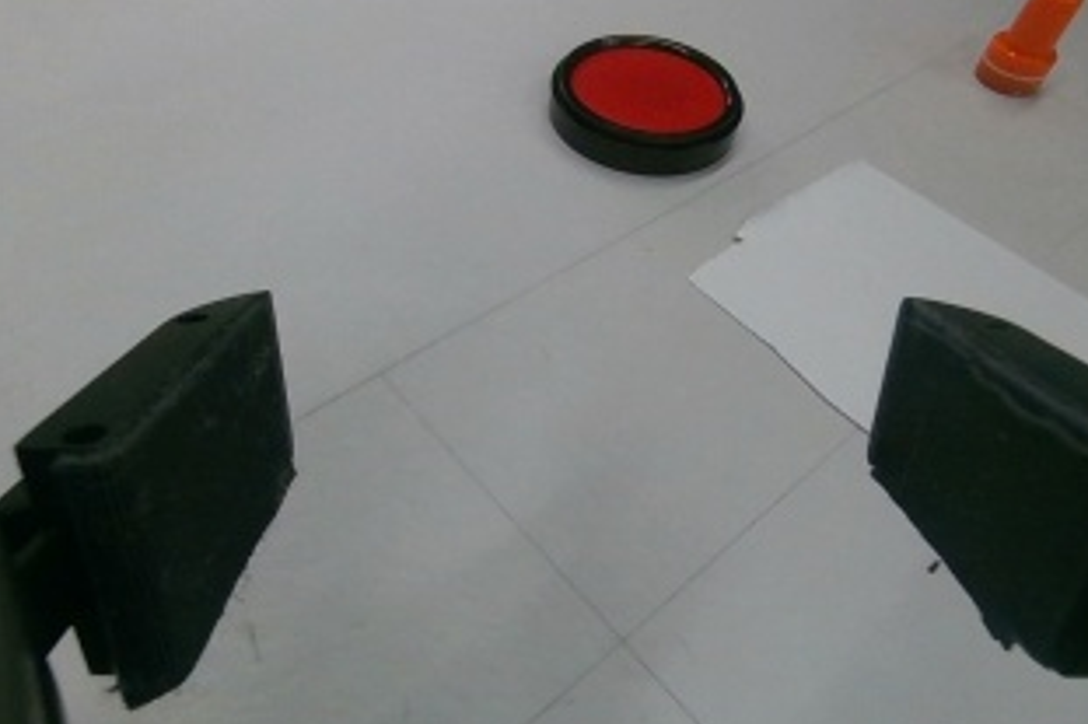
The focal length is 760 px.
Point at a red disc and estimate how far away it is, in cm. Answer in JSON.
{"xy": [641, 85], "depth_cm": 27.2}
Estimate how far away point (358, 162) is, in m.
0.25
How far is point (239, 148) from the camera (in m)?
0.25
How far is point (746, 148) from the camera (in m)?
0.28
